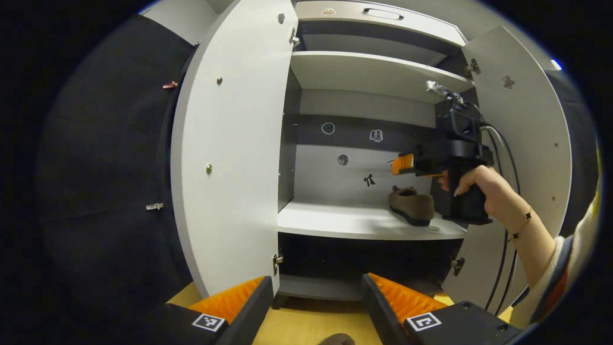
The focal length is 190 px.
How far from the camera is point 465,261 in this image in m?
0.29

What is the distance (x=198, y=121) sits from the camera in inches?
5.88

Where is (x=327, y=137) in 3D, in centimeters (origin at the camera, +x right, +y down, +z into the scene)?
(7.0, -13.9, 64.3)

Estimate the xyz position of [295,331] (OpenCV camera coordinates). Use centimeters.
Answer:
(-3.7, 47.0, 33.3)

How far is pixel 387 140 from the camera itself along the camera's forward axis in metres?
0.61

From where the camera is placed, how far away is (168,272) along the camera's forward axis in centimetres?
72.0

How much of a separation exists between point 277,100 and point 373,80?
1.136 ft

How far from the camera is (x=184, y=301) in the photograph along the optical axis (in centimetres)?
38.3

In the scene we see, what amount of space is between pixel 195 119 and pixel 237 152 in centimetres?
8.8

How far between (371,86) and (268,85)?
1.349ft

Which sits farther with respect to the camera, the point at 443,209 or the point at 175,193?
the point at 443,209

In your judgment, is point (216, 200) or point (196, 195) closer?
point (196, 195)

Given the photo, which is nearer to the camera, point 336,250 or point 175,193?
point 175,193

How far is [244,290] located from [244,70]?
271 millimetres

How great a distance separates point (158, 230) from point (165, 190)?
0.802ft

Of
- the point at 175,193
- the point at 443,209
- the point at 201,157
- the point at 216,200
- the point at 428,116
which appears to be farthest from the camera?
the point at 428,116

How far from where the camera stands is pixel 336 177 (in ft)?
2.14

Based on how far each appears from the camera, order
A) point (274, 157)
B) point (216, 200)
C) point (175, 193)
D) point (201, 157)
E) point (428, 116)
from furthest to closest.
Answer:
point (428, 116)
point (274, 157)
point (216, 200)
point (201, 157)
point (175, 193)

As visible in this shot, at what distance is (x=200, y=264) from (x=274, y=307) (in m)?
0.44

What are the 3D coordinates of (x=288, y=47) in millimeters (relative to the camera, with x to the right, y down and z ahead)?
(-47, -332, 353)

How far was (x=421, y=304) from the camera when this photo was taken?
0.233 ft

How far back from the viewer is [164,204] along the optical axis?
2.551 feet

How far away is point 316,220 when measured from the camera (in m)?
0.44
